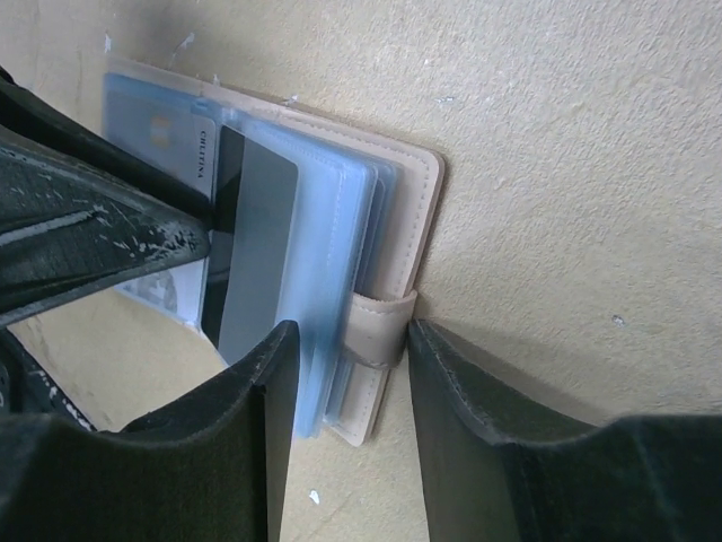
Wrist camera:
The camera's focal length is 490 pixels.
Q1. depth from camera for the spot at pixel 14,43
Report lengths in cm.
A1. About 25.4 cm.

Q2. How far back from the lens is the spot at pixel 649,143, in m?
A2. I'd estimate 0.108 m.

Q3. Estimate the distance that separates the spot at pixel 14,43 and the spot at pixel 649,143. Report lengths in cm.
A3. Approximately 29.9 cm.

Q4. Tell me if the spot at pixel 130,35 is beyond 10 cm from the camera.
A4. yes

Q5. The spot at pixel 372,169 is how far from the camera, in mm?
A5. Its depth is about 135 mm.

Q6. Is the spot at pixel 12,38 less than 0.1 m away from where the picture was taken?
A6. no

